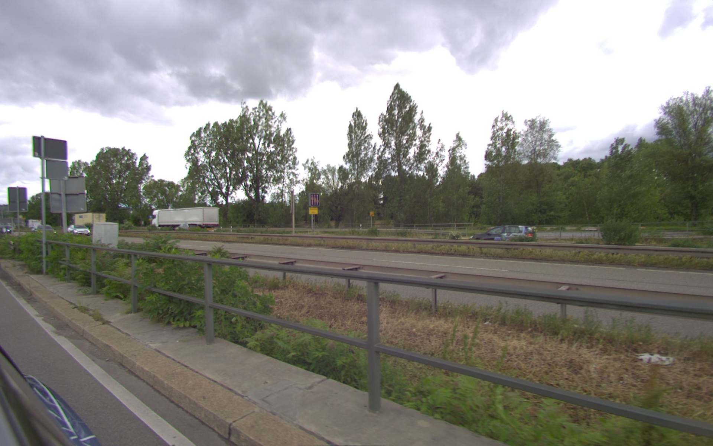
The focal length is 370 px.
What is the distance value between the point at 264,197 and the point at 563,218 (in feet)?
162

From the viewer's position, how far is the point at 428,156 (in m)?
50.4

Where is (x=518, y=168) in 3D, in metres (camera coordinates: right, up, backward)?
(19.50, 6.06, -43.25)

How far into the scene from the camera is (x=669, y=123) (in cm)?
3429

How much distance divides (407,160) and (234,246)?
88.4 feet

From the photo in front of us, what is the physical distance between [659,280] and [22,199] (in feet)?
95.5

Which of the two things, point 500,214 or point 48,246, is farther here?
point 500,214

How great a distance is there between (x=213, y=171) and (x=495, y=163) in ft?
177

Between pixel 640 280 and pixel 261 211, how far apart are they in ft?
214

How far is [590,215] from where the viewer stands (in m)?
43.4

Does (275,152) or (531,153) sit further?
(275,152)

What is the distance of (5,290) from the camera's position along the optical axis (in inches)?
377

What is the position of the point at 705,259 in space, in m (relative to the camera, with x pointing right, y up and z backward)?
(12.28, -1.26, -12.83)

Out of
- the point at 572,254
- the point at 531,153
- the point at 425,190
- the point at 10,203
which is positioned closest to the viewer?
the point at 572,254

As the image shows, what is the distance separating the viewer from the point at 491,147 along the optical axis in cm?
4706

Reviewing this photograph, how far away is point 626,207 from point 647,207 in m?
6.20

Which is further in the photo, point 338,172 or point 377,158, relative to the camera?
point 338,172

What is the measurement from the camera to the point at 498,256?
17.1 metres

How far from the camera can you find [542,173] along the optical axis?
40.1 m

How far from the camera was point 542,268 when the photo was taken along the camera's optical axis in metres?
13.8

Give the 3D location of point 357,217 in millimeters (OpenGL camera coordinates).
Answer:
(947, 604, -56818)

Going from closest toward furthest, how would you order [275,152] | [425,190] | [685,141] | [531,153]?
[685,141] → [531,153] → [425,190] → [275,152]

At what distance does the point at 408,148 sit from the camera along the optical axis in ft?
155
